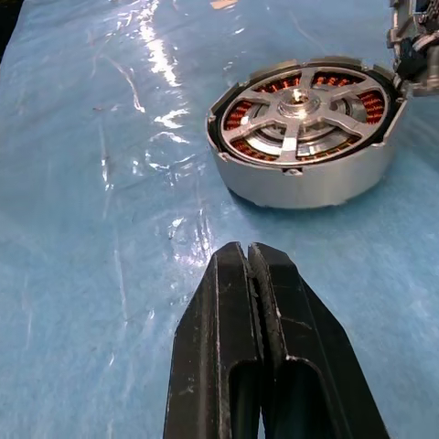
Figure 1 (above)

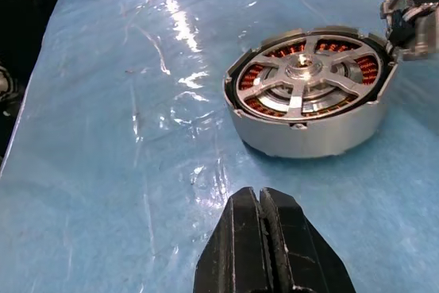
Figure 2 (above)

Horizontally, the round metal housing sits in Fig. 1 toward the right.
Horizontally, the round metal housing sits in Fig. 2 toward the right.
